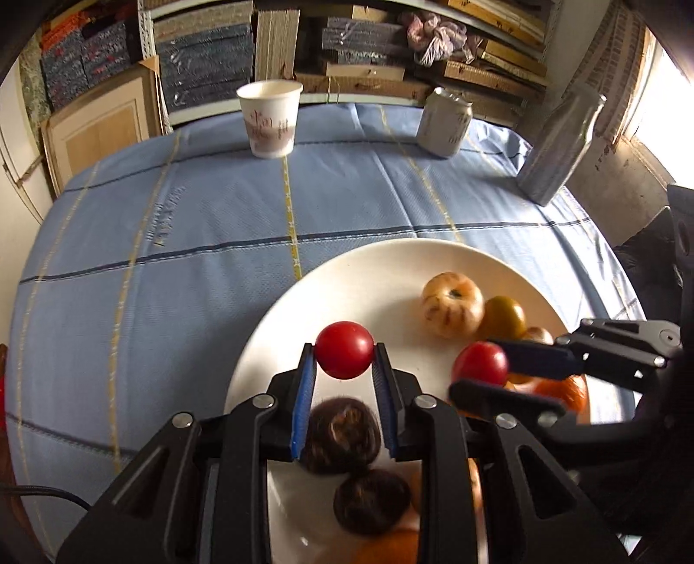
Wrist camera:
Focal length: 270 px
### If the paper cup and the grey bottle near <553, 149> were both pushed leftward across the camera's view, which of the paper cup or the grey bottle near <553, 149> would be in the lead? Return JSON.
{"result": "the paper cup"}

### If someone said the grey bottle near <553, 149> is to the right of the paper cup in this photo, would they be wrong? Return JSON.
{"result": "no"}

